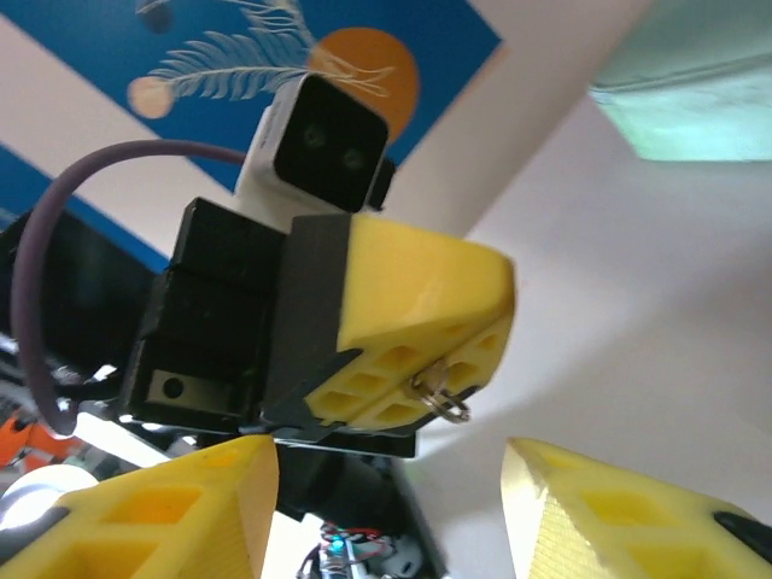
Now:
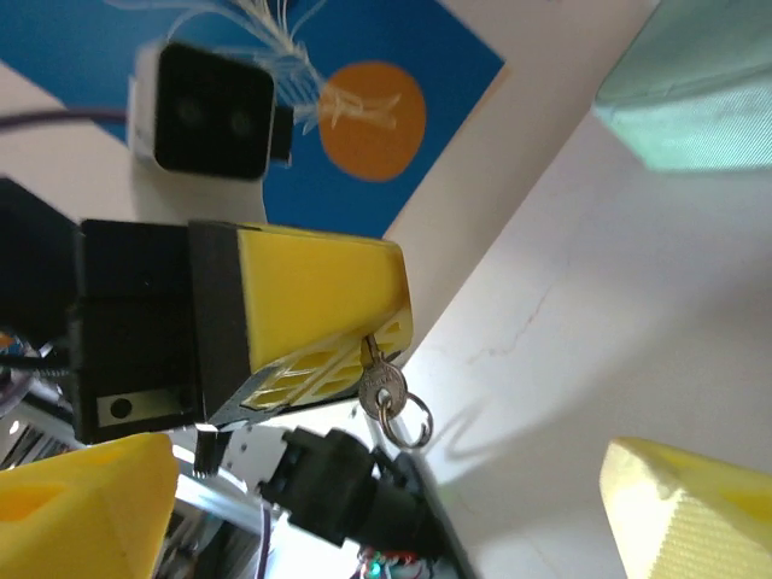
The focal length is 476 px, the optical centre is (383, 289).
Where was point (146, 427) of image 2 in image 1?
moved
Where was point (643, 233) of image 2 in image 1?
[629, 222]
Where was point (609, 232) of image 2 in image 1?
[595, 219]
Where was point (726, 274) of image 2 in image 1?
[710, 267]
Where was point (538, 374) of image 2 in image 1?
[515, 357]
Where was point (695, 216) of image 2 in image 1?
[682, 208]
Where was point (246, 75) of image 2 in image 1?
moved
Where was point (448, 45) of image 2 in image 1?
[446, 16]
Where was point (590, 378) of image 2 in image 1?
[566, 363]
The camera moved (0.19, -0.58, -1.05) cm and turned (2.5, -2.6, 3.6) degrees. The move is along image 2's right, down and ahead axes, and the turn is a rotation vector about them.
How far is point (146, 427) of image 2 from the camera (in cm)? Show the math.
In image 1: it moved, so can't triangulate
Estimated depth ≈ 14.6 cm
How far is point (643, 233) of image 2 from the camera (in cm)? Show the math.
In image 1: (629, 222)
Lens distortion: small
Without the rotation = (629, 222) rotated by (-2.5, 2.6, -3.6) degrees = (651, 225)
Parallax in x = 651 - 643 = 8 px, too small to triangulate
Estimated depth ≈ 42.8 cm
